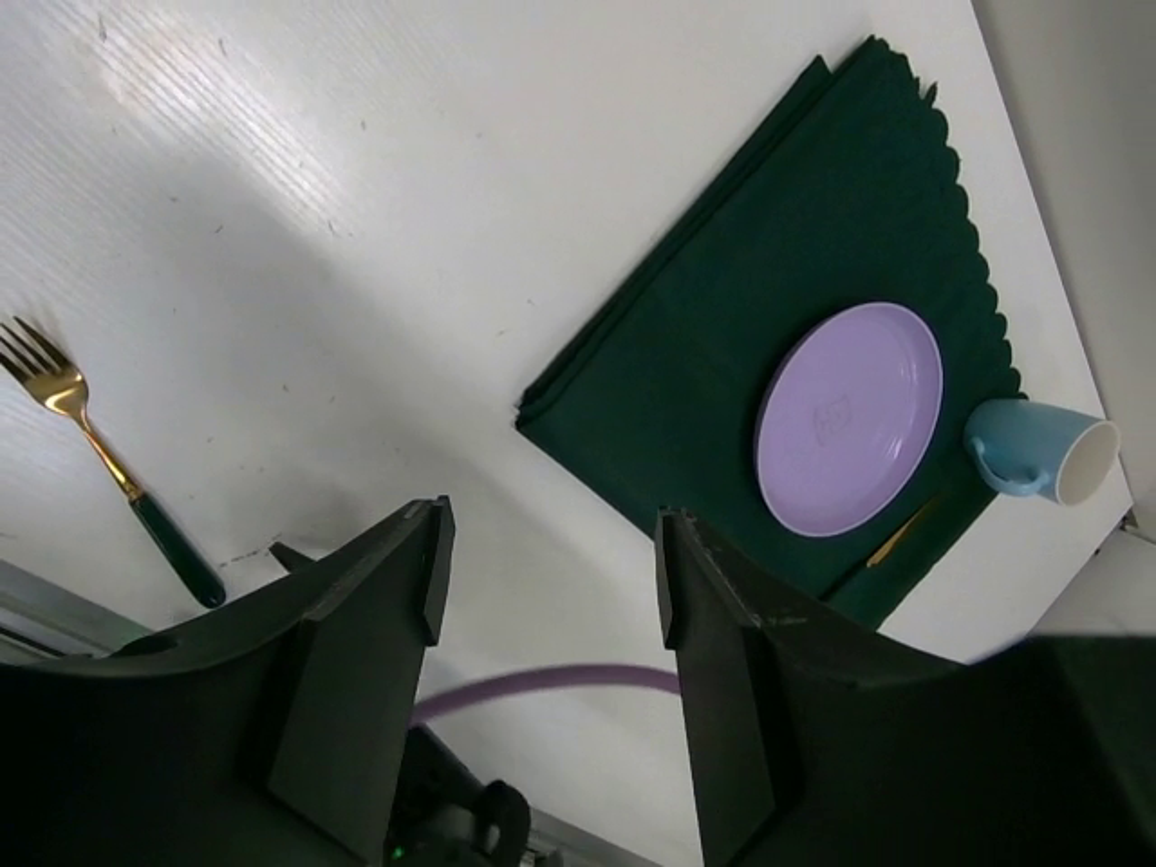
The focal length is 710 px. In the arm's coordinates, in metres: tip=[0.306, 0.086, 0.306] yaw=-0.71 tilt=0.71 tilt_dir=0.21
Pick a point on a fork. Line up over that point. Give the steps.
Fork: pixel (42, 369)
Going straight down, the gripper lands at: (329, 312)
Offset right in the image: about -0.138 m
Offset up in the image: about -0.019 m
Image right, in the arm's axes = (cos(yaw), sin(yaw)) = (cos(-0.71), sin(-0.71)) = (0.758, -0.652)
Image up, in the arm's axes = (-sin(yaw), cos(yaw)) = (0.652, 0.758)
Move = offset right * image right + offset up * image up = -0.138 * (0.758, -0.652) + (-0.019) * (0.652, 0.758) = (-0.117, 0.076) m
Goal = tip + move = (0.306, 0.086) + (-0.117, 0.076) = (0.189, 0.162) m
Distance to move = sqrt((-0.117)^2 + 0.076^2) = 0.140 m
Lined up before the move (within 0.02 m)? 0.140 >= 0.02, so no
